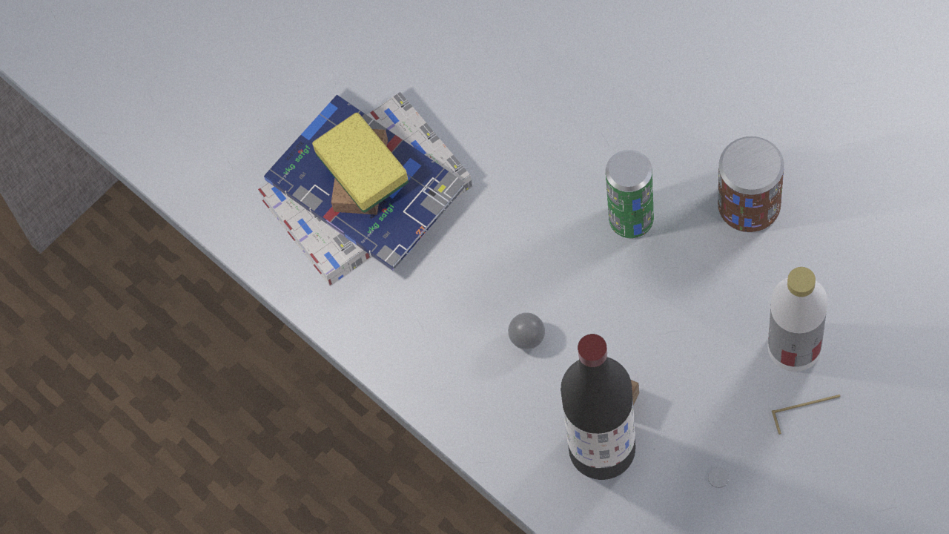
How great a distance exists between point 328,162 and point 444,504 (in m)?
0.978

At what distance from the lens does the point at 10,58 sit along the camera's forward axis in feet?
9.805

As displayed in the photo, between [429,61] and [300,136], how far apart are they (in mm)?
197

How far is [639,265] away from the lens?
9.192 ft

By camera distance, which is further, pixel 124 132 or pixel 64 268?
pixel 64 268

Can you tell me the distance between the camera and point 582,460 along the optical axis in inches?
104.57

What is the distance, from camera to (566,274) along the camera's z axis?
280.5 cm

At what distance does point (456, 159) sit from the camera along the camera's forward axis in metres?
2.844

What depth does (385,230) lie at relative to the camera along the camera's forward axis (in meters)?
2.800

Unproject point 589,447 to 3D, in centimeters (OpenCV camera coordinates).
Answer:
(12.5, 19.7, 260.5)

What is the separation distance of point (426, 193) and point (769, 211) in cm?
40.1

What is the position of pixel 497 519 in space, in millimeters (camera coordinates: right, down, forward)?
(35, 381, 3608)

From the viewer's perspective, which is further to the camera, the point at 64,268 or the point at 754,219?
the point at 64,268

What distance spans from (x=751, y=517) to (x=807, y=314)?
0.796 ft

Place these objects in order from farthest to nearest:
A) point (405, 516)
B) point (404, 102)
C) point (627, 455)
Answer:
point (405, 516)
point (404, 102)
point (627, 455)

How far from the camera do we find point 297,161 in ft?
9.341

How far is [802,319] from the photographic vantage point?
2.604 m
